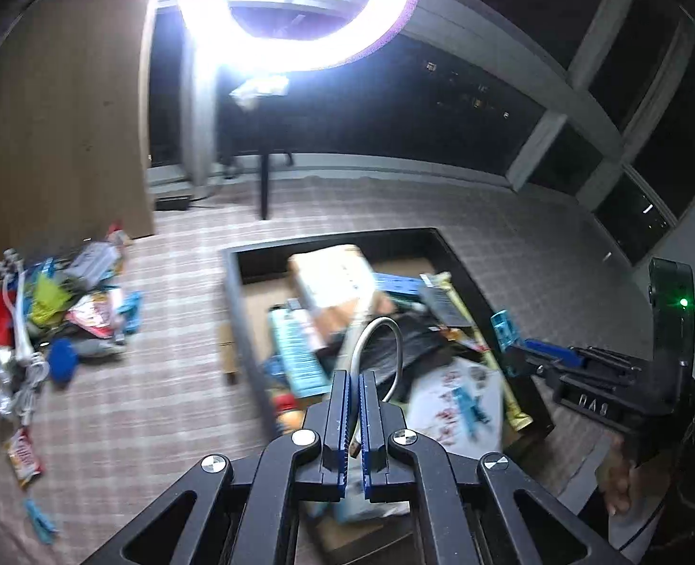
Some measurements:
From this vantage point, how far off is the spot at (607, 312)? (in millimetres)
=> Close to 579 millimetres.
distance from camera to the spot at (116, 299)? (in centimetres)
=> The depth is 26.9 centimetres.
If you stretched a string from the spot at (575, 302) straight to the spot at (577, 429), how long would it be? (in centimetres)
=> It's about 33.1 centimetres.
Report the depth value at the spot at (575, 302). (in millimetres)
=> 541 millimetres from the camera.
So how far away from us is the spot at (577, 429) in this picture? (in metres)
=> I'd estimate 0.330 metres.
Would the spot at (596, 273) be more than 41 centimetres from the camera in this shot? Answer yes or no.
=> yes
